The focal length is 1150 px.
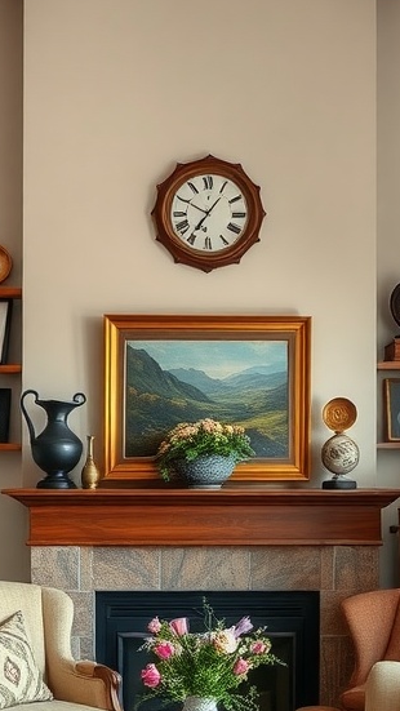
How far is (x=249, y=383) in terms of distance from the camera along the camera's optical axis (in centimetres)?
558

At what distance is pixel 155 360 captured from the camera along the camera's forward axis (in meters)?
5.58

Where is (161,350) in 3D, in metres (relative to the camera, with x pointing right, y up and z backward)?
(-0.18, 0.02, -5.58)

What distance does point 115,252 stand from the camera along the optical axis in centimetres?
567

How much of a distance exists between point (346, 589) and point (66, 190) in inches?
92.5

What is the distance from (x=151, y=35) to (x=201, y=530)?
95.7 inches

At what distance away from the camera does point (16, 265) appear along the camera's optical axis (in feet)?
19.3

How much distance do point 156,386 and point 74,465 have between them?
554 mm

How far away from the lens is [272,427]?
18.2 ft

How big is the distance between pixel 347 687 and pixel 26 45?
3.45m

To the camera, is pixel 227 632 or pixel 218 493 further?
pixel 218 493

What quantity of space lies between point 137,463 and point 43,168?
4.93 ft

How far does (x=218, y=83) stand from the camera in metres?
5.79

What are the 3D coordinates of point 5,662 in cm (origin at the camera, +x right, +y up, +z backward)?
(-81, -128, -474)

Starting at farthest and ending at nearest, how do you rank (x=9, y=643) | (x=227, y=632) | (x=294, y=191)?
(x=294, y=191)
(x=9, y=643)
(x=227, y=632)

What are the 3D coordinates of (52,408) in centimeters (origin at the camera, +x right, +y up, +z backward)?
(-69, -25, -539)

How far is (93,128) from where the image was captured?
18.8 ft

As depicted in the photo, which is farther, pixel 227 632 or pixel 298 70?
pixel 298 70

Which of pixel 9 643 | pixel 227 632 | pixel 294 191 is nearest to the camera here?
pixel 227 632

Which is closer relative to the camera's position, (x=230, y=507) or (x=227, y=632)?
(x=227, y=632)

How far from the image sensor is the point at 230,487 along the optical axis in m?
5.53

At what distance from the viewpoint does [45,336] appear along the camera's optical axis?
221 inches

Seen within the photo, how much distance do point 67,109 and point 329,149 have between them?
4.23 ft
